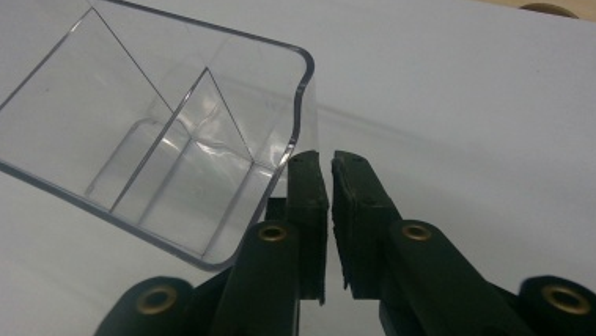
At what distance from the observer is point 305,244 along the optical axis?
7.7 cm

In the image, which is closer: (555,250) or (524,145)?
(555,250)

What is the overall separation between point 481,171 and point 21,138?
0.28 metres

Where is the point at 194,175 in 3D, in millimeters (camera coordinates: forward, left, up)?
(194, 59, -4)

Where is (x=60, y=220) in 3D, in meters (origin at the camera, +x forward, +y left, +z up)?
(0.190, 0.133, -0.030)

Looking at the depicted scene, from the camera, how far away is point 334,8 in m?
0.24

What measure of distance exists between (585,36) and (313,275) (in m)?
0.23

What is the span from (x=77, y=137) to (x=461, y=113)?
0.763 ft

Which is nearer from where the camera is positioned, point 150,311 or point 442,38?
point 150,311

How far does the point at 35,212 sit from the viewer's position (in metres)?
0.19

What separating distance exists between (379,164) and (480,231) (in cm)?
5.8

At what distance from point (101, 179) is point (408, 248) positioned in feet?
0.62

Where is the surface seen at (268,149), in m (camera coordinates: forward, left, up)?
(0.195, 0.017, 0.010)

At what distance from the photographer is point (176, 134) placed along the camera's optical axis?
0.678 ft

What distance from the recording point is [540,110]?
18.7cm

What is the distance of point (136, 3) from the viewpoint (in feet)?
0.86

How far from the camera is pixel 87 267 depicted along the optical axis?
17.7cm

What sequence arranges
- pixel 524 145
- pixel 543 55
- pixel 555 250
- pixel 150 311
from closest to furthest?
1. pixel 150 311
2. pixel 555 250
3. pixel 524 145
4. pixel 543 55

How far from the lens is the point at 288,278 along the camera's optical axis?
59mm

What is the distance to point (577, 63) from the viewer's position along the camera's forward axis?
197 mm

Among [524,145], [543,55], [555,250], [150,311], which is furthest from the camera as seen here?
[543,55]

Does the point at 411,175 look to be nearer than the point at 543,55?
Yes

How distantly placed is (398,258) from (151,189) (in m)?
0.16
